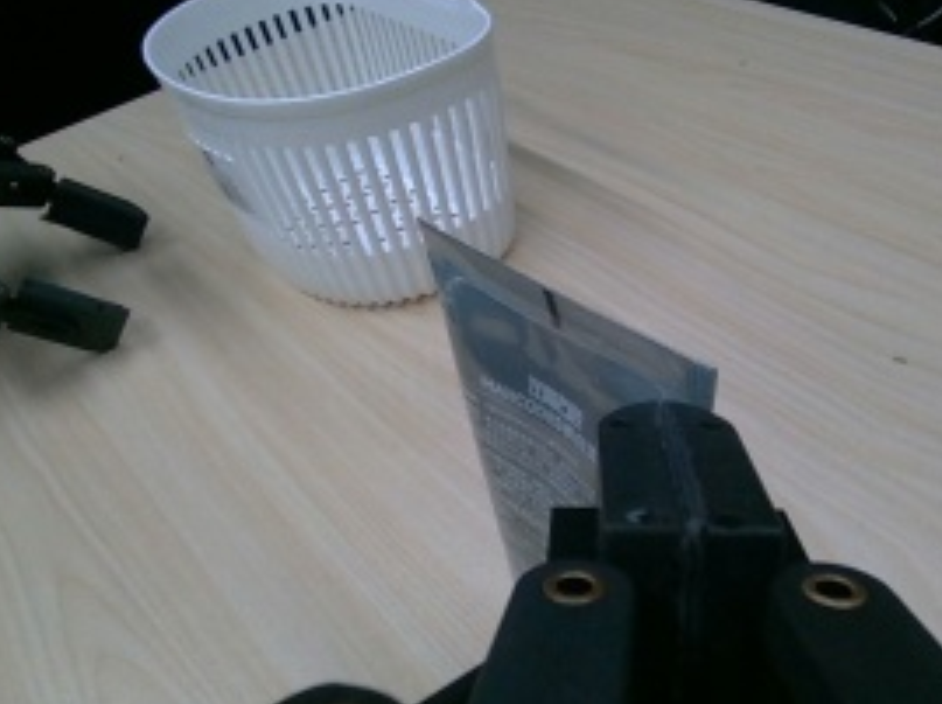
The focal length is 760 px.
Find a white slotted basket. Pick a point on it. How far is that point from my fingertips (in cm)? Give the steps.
Where the fingertips would meet: pixel (643, 450), depth: about 11.2 cm
White slotted basket: pixel (341, 134), depth: about 27.5 cm
Ahead = object depth - fingertip depth = 27.5 - 11.2 = 16.3 cm
Right of the fingertips: about -9.7 cm
Down from the fingertips: about -10.5 cm
Total distance = sqrt(ahead^2 + right^2 + down^2) = sqrt(16.3^2 + (-9.7)^2 + (-10.5)^2) = 21.7 cm
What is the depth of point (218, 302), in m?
0.361
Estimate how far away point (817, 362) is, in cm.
29.8
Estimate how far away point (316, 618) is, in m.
0.243
